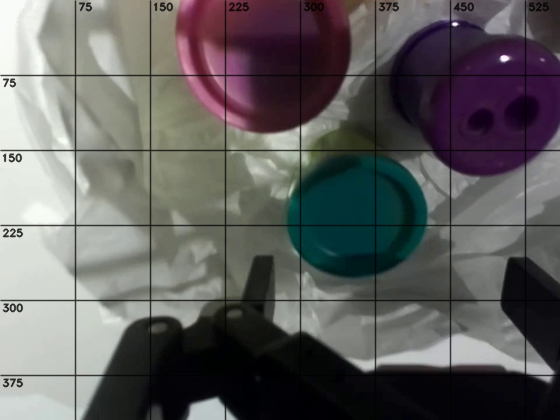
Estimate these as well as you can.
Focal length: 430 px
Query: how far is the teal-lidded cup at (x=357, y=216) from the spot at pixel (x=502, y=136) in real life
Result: 5.8 centimetres
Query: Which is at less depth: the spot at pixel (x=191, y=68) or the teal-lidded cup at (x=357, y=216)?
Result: the spot at pixel (x=191, y=68)
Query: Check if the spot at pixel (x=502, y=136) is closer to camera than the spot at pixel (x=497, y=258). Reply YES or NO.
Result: YES
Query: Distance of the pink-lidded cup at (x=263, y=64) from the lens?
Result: 12.6 centimetres
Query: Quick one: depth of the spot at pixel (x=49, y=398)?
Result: 30.3 centimetres
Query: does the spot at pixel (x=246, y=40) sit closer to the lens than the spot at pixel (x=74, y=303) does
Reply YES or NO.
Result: YES
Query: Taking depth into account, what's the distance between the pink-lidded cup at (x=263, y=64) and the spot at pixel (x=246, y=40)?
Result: 0.8 centimetres
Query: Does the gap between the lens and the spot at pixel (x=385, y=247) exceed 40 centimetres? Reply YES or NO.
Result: NO
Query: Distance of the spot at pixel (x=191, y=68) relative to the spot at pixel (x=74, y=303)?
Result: 18.5 centimetres
